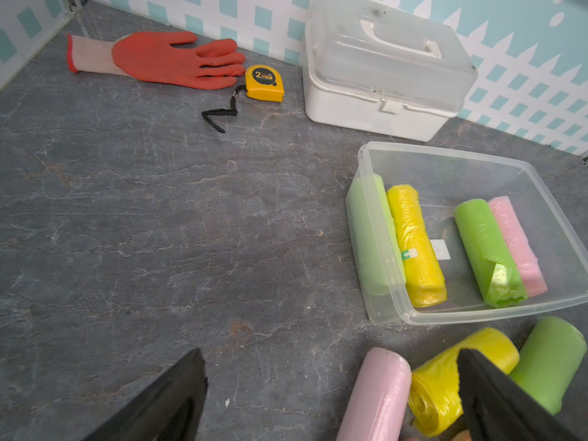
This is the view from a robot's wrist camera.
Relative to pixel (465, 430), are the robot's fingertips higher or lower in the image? In the image, the robot's fingertips appear higher than pixel (465, 430).
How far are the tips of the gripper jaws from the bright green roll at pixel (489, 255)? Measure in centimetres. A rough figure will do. 34 centimetres away.
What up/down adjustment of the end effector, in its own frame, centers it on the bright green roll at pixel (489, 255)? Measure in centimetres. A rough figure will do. It's 11 centimetres down.
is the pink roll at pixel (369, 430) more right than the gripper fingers yes
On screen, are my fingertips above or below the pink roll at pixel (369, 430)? The fingertips appear above the pink roll at pixel (369, 430) in the 2D image.
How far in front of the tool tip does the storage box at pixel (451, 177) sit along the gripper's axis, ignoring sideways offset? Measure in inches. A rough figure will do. 12 inches or so.
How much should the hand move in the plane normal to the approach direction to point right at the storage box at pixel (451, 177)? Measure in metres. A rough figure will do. It's 0.18 metres right and 0.03 metres down.
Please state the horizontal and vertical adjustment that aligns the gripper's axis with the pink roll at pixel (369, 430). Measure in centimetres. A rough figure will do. The gripper should go 3 centimetres right and 15 centimetres down.
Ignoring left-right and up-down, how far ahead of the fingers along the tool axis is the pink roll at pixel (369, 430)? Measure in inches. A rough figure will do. Roughly 2 inches ahead of the tips.
